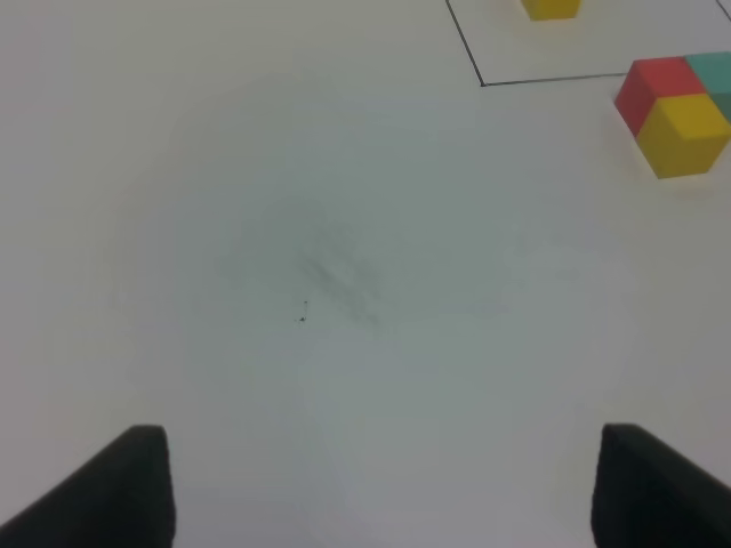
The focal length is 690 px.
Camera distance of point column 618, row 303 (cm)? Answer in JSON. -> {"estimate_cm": 42.0}
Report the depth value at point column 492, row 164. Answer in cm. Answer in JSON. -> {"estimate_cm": 47.7}
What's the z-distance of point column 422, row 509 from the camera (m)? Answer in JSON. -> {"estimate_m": 0.340}
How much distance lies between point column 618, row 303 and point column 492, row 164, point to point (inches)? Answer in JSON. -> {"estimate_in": 5.0}
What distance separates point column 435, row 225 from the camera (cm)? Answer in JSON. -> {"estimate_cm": 44.2}
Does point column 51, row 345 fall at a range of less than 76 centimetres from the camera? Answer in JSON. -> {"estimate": true}
